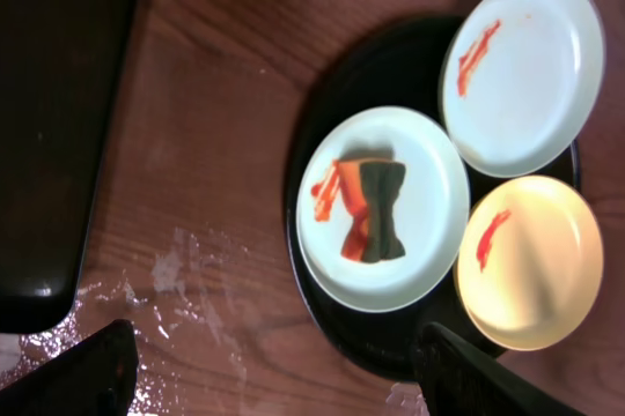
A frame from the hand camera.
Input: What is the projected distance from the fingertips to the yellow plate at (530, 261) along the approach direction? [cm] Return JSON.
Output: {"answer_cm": 28.2}
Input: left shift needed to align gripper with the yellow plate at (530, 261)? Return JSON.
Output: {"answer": false}
